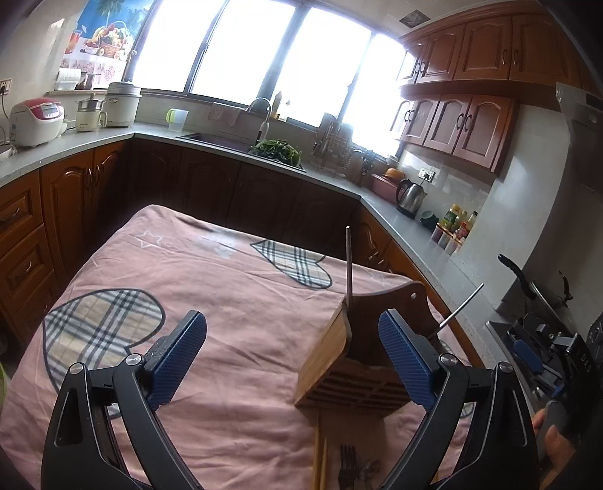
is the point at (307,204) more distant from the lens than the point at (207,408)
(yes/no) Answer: Yes.
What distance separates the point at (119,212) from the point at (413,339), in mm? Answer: It comes to 1604 millimetres.
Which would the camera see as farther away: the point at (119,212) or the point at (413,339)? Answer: The point at (119,212).
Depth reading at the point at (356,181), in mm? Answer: It's roughly 1648 millimetres from the lens.
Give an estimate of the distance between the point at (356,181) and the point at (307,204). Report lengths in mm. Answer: I'd say 564 millimetres.
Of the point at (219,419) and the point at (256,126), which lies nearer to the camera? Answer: It looks like the point at (219,419) is nearer.
